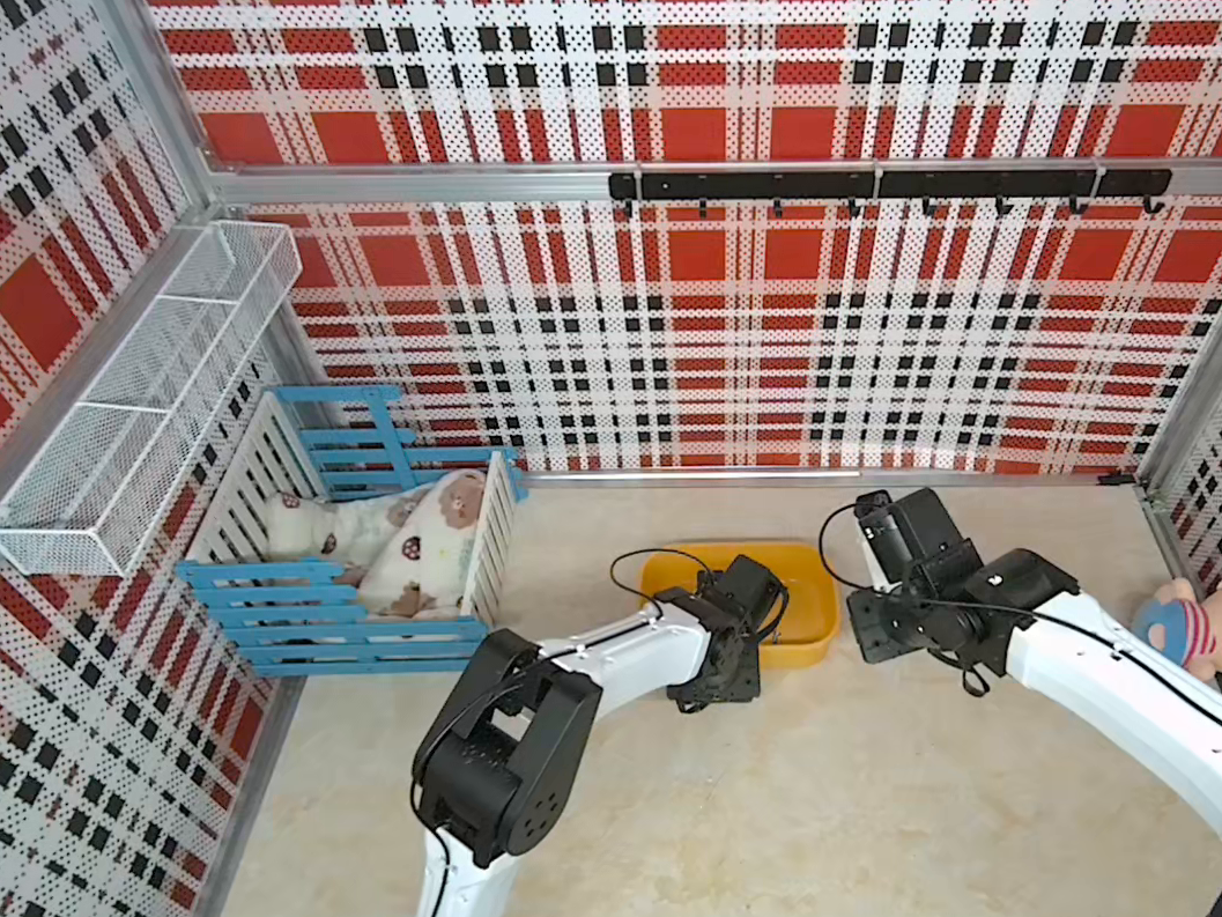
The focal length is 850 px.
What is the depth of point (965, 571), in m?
0.65
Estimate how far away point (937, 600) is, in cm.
63.2
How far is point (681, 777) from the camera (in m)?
0.94
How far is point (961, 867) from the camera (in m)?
0.88
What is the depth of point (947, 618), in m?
0.59
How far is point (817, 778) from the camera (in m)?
0.95
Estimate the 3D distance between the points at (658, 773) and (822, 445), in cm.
57.3
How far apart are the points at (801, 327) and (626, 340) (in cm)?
23.2
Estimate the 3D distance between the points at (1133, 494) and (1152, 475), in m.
0.04
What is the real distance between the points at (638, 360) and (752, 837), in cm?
63.0
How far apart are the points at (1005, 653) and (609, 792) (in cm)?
51.4
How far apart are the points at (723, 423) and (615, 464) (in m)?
0.18
